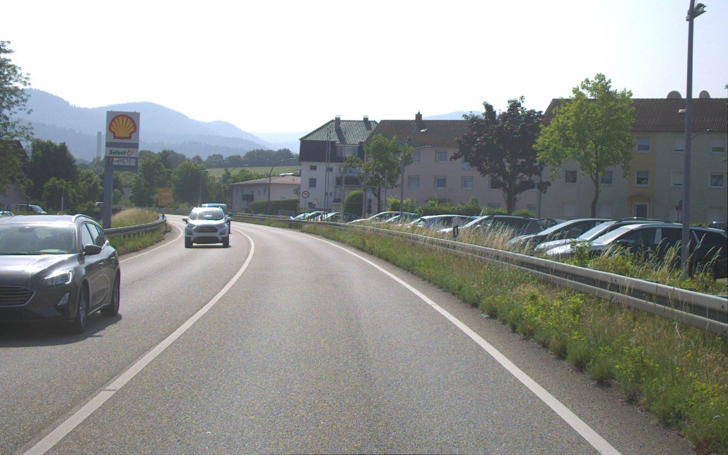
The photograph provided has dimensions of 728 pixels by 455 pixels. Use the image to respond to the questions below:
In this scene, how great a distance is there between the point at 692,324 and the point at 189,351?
5.88m

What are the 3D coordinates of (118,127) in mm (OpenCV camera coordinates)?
(-14077, -5474, 75225)

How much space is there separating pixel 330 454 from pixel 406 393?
289 centimetres

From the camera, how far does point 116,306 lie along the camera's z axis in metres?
17.8

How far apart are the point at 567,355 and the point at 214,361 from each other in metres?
3.61

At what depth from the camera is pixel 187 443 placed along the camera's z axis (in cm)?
862

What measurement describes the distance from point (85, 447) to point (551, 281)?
11.6m

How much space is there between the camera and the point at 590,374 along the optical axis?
12056 mm

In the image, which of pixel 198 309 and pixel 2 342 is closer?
pixel 2 342

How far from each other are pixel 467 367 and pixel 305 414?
10.8 ft

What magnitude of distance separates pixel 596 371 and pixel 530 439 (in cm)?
270

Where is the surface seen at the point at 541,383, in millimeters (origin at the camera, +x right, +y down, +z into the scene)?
(1622, 1440, 11696)

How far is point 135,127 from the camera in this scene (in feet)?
247

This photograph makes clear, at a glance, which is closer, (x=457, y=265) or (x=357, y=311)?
(x=357, y=311)

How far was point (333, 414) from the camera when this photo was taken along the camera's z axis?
9.92 m

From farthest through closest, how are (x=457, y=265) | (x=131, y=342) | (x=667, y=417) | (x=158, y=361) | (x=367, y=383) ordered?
(x=457, y=265) → (x=131, y=342) → (x=158, y=361) → (x=367, y=383) → (x=667, y=417)

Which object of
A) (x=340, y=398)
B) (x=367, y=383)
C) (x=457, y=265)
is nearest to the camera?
(x=340, y=398)

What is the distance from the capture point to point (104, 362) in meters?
13.2

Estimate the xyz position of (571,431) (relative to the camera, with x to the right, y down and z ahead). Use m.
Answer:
(1.47, 1.45, 9.13)

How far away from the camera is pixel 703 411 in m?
8.80

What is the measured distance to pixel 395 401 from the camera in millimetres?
10621

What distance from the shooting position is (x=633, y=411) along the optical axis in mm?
10032

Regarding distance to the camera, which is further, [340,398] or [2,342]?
[2,342]
